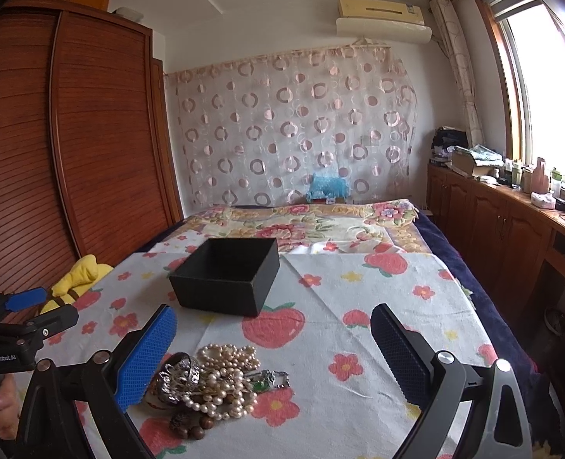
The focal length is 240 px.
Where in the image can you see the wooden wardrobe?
(43, 154)

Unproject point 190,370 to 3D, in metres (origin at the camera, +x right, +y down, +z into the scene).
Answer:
(-0.083, 0.129, 0.179)

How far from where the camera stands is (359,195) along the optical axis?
7.011ft

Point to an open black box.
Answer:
(229, 278)

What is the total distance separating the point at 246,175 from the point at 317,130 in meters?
0.800

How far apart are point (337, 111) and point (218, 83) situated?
44.96 inches

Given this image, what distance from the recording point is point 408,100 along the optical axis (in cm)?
171.5

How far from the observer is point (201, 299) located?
0.305 metres

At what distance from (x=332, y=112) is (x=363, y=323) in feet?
6.700

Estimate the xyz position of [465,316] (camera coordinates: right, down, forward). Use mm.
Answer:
(245, 112, 231)

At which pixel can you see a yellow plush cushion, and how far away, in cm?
[78, 278], 51.7 cm

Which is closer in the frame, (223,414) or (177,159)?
(223,414)

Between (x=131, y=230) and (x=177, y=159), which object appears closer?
(x=131, y=230)

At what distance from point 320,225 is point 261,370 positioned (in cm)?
111.2

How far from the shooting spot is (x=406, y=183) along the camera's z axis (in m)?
2.003

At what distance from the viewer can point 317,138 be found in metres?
2.034

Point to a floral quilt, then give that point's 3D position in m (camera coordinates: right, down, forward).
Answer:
(314,220), at (0.186, -0.055, 1.372)

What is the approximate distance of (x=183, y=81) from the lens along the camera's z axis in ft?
6.339

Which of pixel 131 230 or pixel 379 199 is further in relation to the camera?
pixel 379 199

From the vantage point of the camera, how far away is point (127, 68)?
89.6 centimetres

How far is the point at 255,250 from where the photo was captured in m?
0.398
